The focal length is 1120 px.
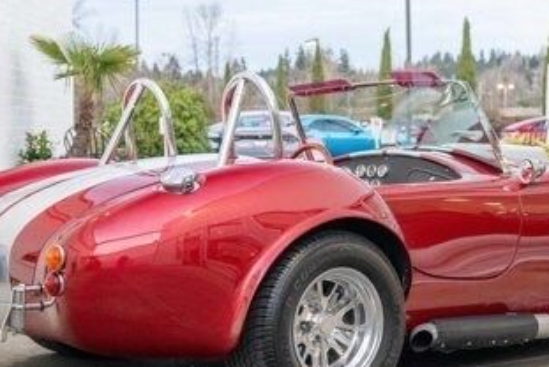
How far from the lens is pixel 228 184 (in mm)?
4092

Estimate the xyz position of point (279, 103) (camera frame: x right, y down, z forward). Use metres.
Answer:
(0.03, -0.37, 5.19)

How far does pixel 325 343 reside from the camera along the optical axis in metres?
4.34

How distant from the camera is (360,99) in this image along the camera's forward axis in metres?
5.54

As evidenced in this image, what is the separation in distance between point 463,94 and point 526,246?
0.85 meters

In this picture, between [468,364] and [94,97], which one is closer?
[468,364]

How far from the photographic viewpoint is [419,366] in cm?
521

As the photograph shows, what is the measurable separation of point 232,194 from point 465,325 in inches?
53.4

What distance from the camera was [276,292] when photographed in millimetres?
4076

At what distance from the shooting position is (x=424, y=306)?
15.7ft

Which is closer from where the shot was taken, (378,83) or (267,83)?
(267,83)

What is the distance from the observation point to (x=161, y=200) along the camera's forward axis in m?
4.00

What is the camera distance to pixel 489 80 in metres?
50.0

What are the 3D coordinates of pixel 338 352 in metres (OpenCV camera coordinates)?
(0.25, 0.66, 4.39)

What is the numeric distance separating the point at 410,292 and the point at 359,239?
470 mm

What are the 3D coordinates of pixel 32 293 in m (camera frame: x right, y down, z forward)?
(-0.85, 0.39, 3.99)

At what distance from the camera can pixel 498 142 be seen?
528 centimetres

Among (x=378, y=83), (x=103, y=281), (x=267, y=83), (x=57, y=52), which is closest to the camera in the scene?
(x=103, y=281)

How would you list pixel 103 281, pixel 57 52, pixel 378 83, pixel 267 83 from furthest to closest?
1. pixel 57 52
2. pixel 378 83
3. pixel 267 83
4. pixel 103 281

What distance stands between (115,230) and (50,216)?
429 mm

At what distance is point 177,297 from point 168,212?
299mm

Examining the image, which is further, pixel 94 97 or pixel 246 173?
pixel 94 97

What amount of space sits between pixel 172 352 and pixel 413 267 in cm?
121
